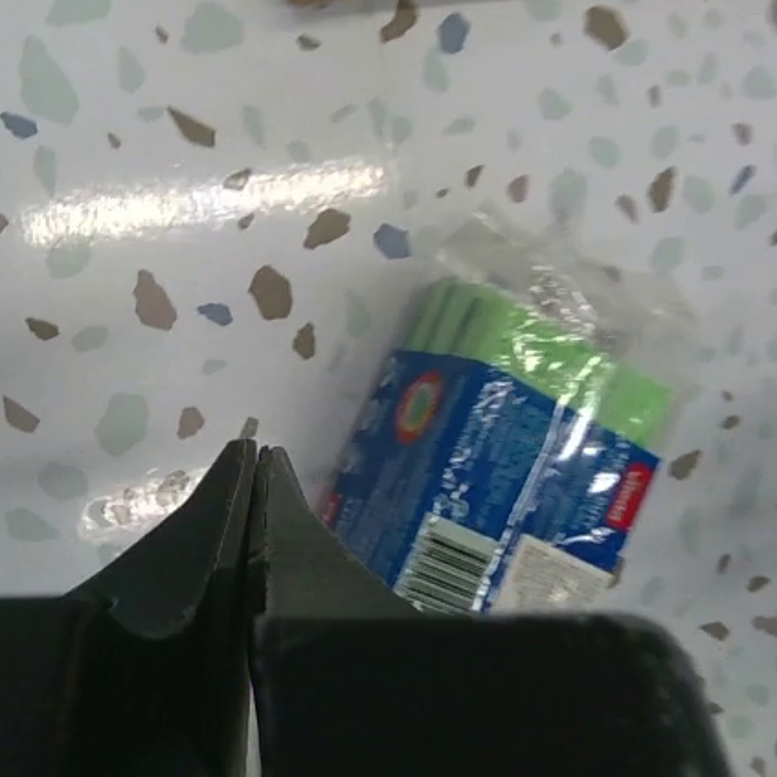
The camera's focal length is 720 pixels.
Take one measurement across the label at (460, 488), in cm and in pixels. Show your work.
True span ≈ 9.2 cm
Edge pixels: (353, 437), (614, 563)
Apparent span = √((614 − 353)² + (563 − 437)²) = 290 px
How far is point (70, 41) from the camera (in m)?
0.221
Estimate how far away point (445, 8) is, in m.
0.262
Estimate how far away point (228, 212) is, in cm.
24.0
